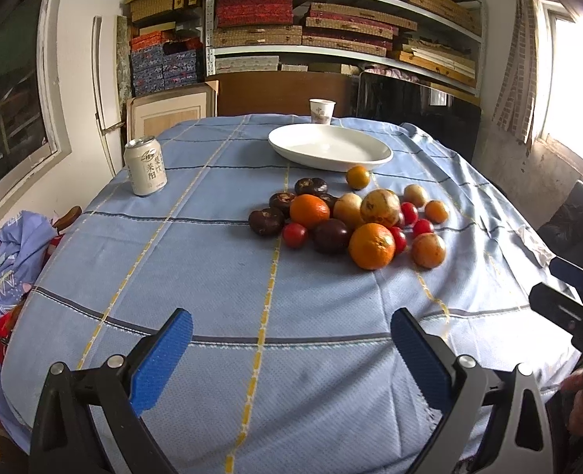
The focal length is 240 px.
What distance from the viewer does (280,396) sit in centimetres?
13.1

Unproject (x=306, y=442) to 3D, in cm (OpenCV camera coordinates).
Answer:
(0.9, 11.9, 10.3)

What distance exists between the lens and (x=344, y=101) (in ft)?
4.304

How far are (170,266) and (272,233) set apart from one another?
12.0 centimetres

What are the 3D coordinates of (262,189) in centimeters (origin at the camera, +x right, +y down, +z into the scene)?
(-4.4, -7.3, 36.4)

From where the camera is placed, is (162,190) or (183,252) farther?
(162,190)

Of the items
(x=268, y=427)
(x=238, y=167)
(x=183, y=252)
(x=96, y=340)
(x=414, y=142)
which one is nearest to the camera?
(x=268, y=427)

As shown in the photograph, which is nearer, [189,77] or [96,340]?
[96,340]

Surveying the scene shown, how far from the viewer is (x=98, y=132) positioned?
102.2 centimetres

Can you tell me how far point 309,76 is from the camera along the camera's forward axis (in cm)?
122.7

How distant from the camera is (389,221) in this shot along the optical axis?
24.3 cm

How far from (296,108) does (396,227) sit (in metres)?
1.343

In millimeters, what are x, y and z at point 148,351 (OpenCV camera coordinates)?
(-51, 40, 68)

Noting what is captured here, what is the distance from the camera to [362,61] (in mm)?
1238

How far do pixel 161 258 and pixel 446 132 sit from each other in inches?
69.57

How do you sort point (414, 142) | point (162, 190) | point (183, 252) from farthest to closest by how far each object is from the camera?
point (414, 142) > point (162, 190) > point (183, 252)

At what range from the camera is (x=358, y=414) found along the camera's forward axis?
116mm

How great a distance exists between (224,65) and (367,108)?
0.929 m

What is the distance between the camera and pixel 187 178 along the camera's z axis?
0.389 meters

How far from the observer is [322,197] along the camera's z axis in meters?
0.315

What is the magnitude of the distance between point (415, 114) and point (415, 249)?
1.439 m

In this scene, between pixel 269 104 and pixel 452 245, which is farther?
pixel 269 104

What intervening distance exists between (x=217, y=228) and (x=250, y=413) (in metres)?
0.218
